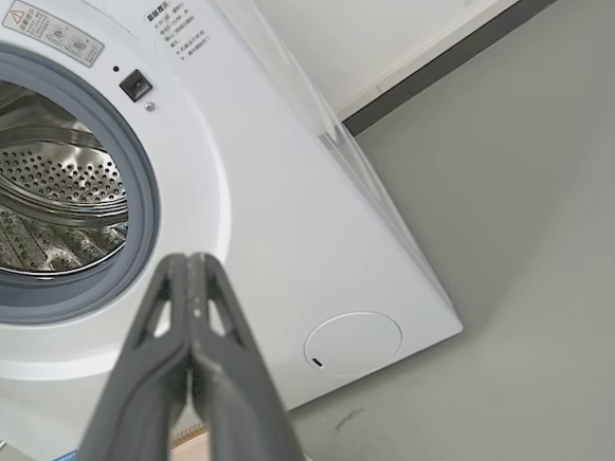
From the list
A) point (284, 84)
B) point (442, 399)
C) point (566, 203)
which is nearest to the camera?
point (284, 84)

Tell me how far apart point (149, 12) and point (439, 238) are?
0.567 m

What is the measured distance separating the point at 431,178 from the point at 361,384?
1.253 feet

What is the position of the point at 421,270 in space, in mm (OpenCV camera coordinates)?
(117, 43, 605)

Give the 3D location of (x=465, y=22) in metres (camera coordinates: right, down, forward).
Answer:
(0.282, -0.387, 1.064)

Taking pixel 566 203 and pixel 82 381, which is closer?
pixel 82 381

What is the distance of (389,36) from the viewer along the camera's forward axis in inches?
41.53

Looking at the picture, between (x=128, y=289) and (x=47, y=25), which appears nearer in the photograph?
(x=47, y=25)

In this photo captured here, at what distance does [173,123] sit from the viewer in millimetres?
467

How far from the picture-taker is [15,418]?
25.55 inches

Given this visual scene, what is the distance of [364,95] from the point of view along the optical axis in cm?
111.3

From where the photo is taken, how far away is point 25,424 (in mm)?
660

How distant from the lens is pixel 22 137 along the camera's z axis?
0.822 meters

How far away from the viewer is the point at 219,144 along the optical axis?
1.530ft

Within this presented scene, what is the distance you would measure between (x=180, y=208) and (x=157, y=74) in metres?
0.140

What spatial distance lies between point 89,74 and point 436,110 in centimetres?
76.1

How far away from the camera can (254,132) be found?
1.534ft

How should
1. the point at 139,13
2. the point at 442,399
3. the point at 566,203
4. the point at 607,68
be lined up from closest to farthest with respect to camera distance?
the point at 139,13, the point at 442,399, the point at 566,203, the point at 607,68

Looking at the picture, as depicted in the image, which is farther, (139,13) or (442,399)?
(442,399)

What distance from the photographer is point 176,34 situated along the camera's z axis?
407 millimetres

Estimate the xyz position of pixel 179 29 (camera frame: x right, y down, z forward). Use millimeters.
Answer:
(-101, -161, 404)

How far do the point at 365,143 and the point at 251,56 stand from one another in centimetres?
70.6

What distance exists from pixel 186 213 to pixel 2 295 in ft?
0.901
